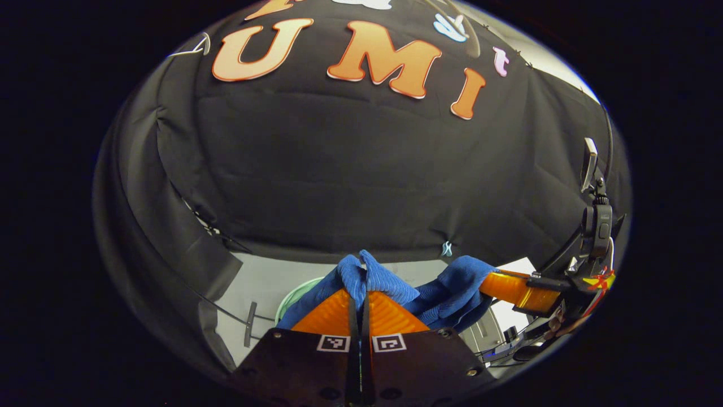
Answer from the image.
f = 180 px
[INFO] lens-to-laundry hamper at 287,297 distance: 397 millimetres
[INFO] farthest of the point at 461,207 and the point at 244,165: the point at 461,207
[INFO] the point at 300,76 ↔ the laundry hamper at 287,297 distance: 689 millimetres
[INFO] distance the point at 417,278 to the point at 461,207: 600 millimetres
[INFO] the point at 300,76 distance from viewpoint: 355 millimetres
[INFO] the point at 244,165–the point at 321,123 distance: 327 millimetres
